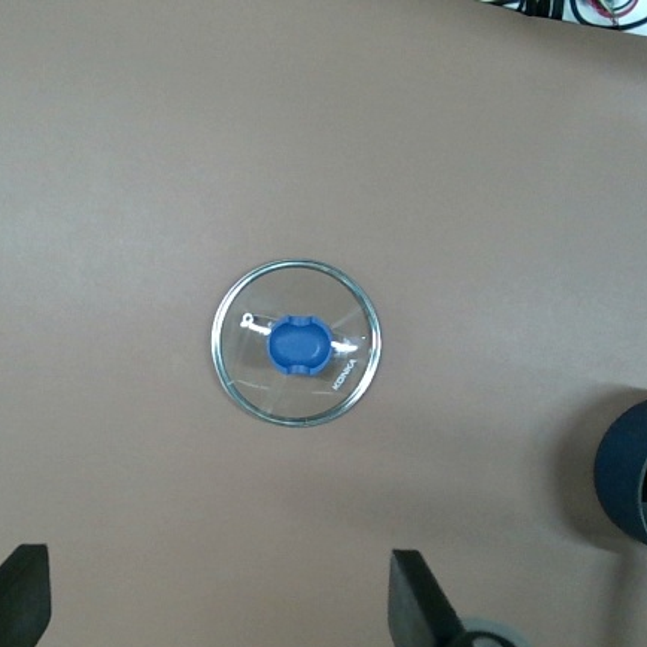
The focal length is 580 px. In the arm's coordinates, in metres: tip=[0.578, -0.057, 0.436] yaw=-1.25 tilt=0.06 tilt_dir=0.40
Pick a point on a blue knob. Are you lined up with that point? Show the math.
Blue knob: at (300, 339)
Where the gripper would land: (250, 412)
Error right in the image ~ 0.050 m
Error up in the image ~ 0.074 m
Image right, in the arm's axes = (cos(yaw), sin(yaw)) = (cos(-1.25), sin(-1.25)) = (0.315, -0.949)
Image up, in the arm's axes = (-sin(yaw), cos(yaw)) = (0.949, 0.315)
Move = error right * image right + error up * image up = 0.050 * (0.315, -0.949) + 0.074 * (0.949, 0.315) = (0.086, -0.024) m
Goal = tip + move = (0.578, -0.057) + (0.086, -0.024) = (0.664, -0.081) m
Distance to move = sqrt(0.086**2 + (-0.024)**2) = 0.089 m
Lined up (within 0.02 m)? 0.089 >= 0.02, so no
